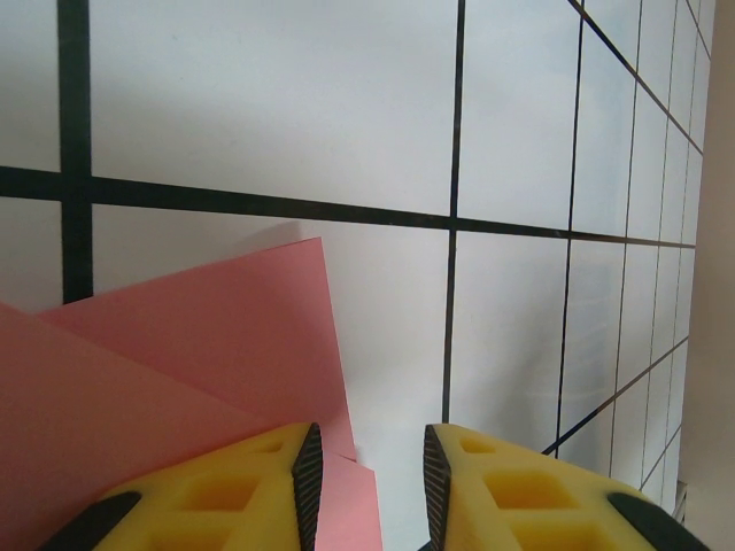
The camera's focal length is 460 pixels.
Say the depth of the layered paper near (195,344).
a. 0.309 m
b. 0.078 m
c. 0.195 m
d. 0.124 m
b

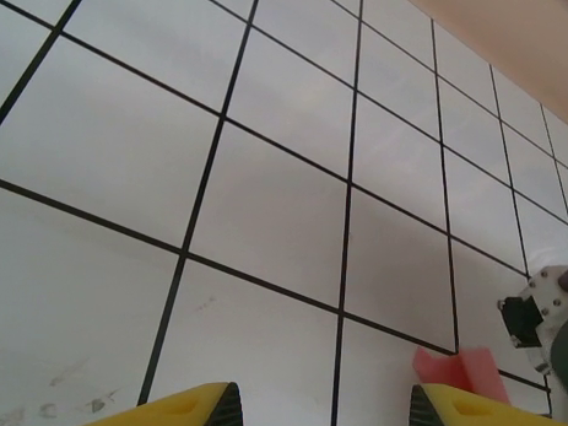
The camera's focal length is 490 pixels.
Say the depth of the surface at (55,415).
a. 0.190 m
b. 0.097 m
c. 0.372 m
d. 0.728 m
a

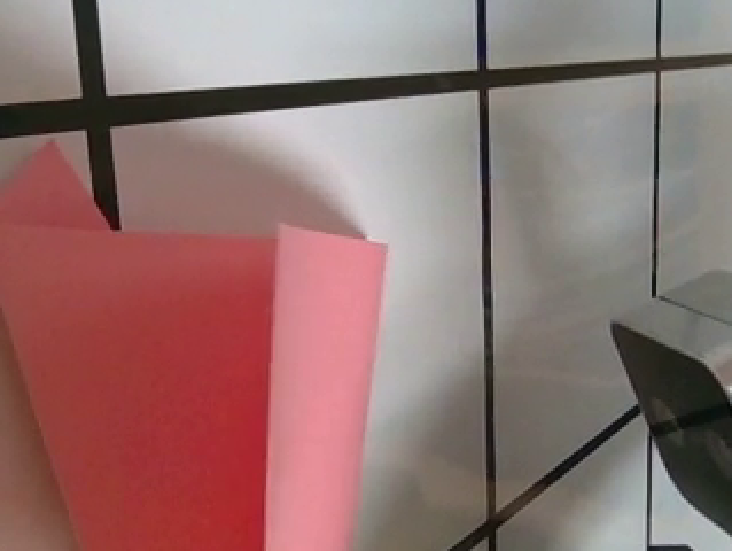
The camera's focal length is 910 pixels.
Say the depth of the pink paper near (184,405).
a. 0.064 m
b. 0.119 m
b

